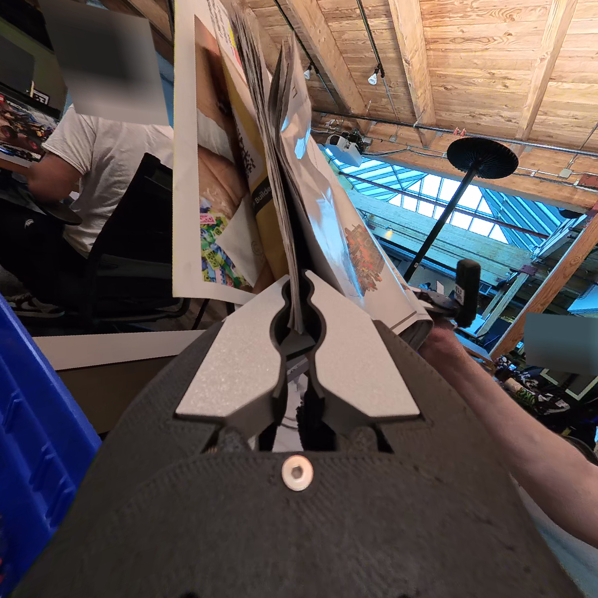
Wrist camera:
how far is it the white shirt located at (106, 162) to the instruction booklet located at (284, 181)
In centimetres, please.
111.4 centimetres
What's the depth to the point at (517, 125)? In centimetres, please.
327.2 centimetres
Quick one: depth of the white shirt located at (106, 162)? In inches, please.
35.2 inches
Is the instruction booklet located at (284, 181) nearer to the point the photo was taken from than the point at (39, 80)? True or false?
true
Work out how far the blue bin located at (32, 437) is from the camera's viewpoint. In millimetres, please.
148 millimetres
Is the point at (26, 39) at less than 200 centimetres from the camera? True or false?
false
